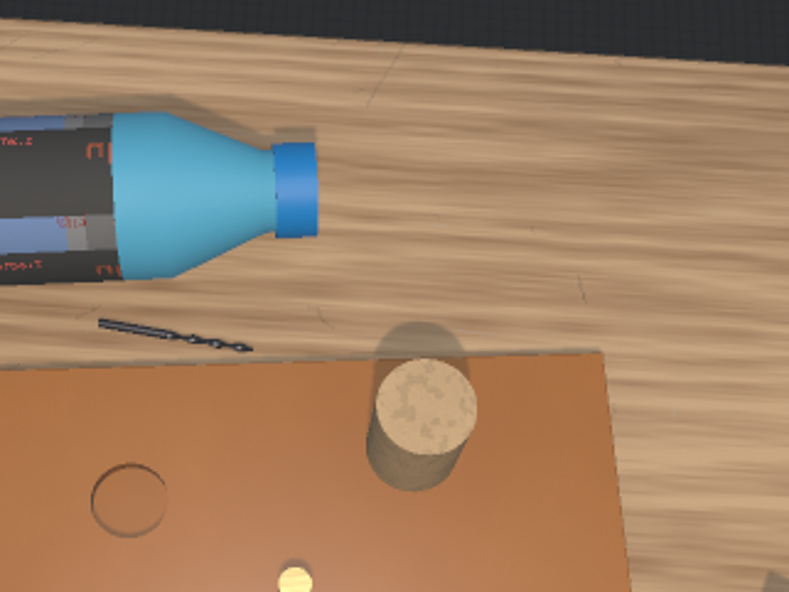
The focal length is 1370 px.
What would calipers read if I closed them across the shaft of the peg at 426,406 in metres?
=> 0.029 metres.
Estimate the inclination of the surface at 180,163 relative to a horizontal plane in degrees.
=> 24 degrees.
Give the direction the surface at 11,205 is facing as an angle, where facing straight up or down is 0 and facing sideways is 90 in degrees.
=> 29 degrees.
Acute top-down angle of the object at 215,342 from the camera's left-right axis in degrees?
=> 9 degrees.
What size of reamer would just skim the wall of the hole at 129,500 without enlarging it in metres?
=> 0.024 metres.
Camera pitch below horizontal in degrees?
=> 67 degrees.
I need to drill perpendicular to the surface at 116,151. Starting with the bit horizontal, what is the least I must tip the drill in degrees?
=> 84 degrees.
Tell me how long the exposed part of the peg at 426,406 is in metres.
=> 0.041 metres.
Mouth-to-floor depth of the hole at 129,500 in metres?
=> 0.006 metres.
